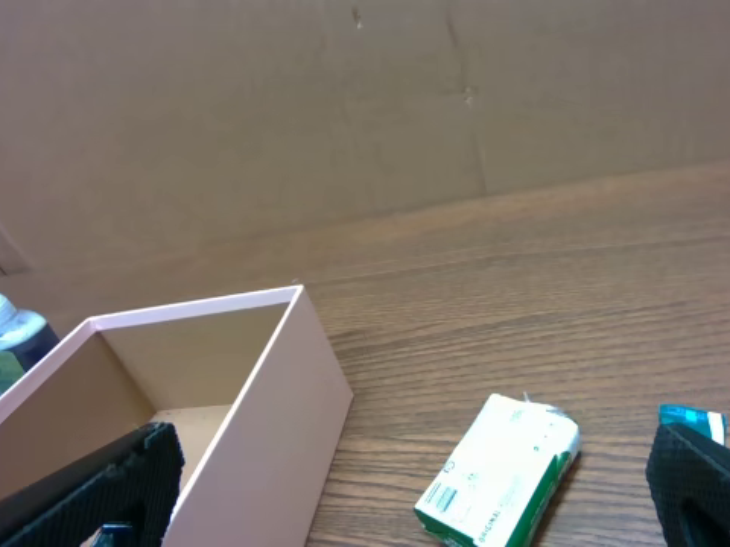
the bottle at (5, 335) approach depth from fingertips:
267 millimetres
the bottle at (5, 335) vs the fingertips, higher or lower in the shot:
higher
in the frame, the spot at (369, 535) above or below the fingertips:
below
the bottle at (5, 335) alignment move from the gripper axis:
left 331 millimetres / down 142 millimetres
